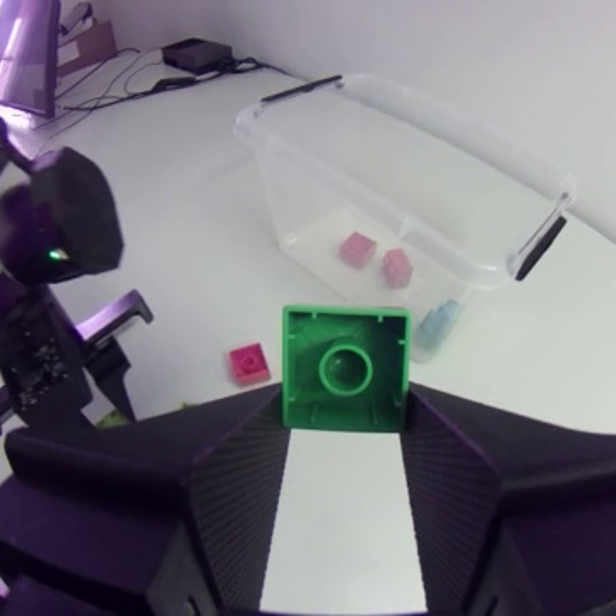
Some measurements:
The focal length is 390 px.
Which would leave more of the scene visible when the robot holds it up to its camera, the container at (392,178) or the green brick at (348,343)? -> The green brick.
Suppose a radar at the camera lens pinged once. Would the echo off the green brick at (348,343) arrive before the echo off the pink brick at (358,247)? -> Yes.
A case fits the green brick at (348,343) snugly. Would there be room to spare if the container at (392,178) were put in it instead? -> No.
